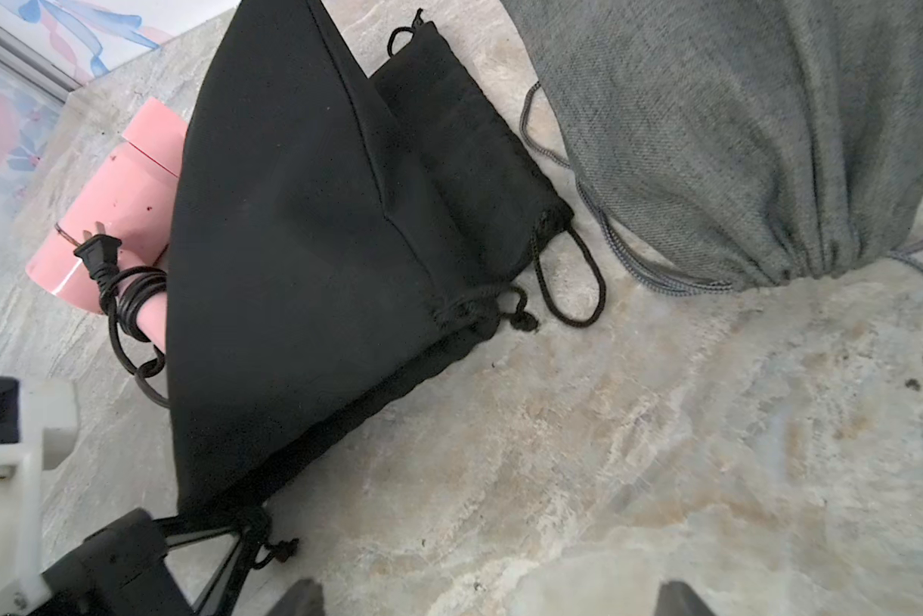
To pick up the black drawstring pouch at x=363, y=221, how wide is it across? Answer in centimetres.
21.0 cm
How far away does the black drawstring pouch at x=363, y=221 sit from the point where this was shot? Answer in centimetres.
27.1 cm
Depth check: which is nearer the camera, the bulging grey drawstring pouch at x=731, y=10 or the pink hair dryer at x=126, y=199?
the bulging grey drawstring pouch
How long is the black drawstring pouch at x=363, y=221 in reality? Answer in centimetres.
33.2 cm
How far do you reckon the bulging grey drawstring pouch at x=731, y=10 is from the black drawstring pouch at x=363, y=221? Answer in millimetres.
195 mm
